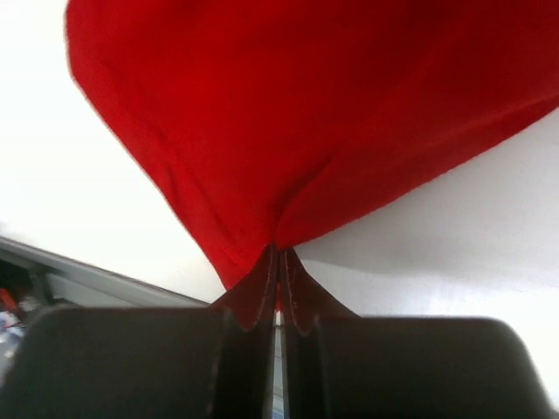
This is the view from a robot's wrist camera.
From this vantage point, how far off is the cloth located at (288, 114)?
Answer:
The photo places the cloth located at (288, 114) at a depth of 5.0 inches.
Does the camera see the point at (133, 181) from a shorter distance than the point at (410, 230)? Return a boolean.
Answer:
False
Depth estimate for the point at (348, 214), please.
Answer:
By my estimate, the point at (348, 214) is 5.1 inches from the camera.
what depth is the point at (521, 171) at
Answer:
Along the camera's viewing axis, the point at (521, 171) is 4.0 inches out.
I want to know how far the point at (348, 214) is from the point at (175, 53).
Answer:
In the real scene, the point at (348, 214) and the point at (175, 53) are separated by 3.8 inches, point to point.
